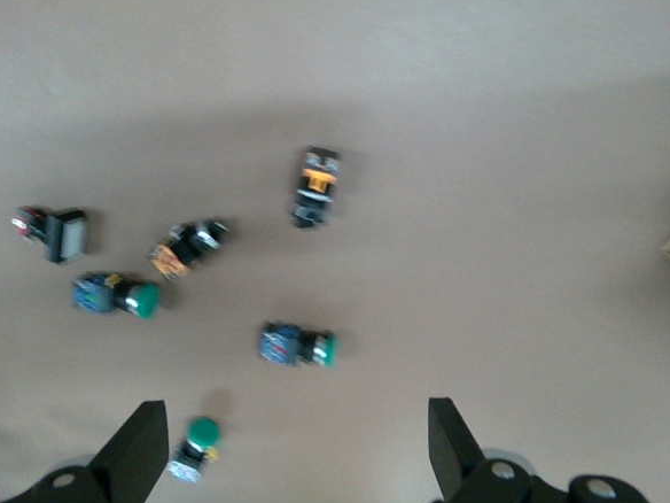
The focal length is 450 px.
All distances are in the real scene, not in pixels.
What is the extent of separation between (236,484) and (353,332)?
27.2 centimetres

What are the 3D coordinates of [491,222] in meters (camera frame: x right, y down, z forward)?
(0.157, -0.029, 0.446)

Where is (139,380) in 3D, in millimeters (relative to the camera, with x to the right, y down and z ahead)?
(-231, 152, 519)

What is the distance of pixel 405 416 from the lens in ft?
1.747

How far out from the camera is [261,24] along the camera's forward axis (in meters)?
0.384

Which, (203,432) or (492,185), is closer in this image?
(492,185)

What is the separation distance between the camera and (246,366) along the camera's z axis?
51.0cm

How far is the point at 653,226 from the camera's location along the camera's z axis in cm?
44.6

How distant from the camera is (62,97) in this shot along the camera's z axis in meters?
0.406

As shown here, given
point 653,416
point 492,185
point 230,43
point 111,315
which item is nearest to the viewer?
point 230,43

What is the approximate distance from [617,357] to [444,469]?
470 mm

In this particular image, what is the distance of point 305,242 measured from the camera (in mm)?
456

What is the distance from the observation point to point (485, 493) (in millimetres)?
97

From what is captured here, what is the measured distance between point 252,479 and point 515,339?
0.372m

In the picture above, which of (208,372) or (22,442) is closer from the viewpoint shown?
(208,372)

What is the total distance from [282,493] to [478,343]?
0.323 m

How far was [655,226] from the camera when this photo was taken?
0.446 m

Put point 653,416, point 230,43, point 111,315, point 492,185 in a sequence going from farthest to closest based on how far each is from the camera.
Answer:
1. point 653,416
2. point 111,315
3. point 492,185
4. point 230,43

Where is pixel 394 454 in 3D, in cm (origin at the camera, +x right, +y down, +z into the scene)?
(7.3, 25.1, 55.4)

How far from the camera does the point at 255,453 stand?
0.556 meters

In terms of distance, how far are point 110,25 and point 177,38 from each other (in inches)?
2.36

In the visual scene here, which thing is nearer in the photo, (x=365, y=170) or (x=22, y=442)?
(x=365, y=170)

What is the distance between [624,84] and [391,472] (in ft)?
1.635
